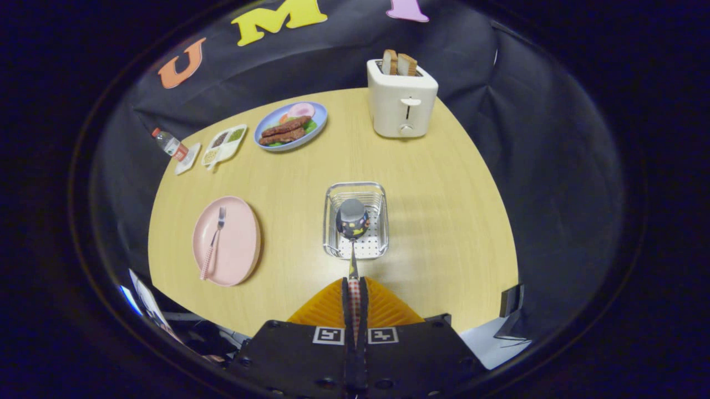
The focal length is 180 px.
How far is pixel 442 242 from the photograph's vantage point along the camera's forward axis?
28.4 centimetres

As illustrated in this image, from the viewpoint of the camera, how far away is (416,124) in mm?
333

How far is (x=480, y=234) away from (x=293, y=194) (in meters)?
0.380

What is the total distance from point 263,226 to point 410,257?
0.284m

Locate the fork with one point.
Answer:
(210,250)

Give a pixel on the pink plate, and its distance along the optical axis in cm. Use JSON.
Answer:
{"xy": [238, 244], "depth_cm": 29.2}

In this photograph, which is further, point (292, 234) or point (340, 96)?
point (340, 96)

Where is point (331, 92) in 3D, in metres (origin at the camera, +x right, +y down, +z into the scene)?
(-0.100, -0.445, 0.504)

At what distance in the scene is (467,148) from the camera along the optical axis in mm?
375

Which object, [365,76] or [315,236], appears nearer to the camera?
[315,236]

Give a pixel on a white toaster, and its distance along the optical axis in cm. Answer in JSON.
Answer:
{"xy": [401, 102], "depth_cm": 27.4}

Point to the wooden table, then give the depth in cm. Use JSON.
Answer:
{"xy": [444, 221], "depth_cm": 30.1}

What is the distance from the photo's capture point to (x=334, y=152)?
383 millimetres

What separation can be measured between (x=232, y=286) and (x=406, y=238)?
1.221 feet

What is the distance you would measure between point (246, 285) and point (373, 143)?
1.467ft

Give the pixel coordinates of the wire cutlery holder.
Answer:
(331, 221)

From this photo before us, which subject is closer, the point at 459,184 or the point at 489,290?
the point at 489,290

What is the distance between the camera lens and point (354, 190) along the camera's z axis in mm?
342

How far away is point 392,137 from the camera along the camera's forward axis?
39.5 cm

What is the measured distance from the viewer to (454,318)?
21.6 centimetres

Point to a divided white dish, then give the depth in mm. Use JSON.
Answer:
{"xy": [224, 144], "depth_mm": 402}

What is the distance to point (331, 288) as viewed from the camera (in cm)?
11.6

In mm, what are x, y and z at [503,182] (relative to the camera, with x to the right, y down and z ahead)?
(721, -123, 670)
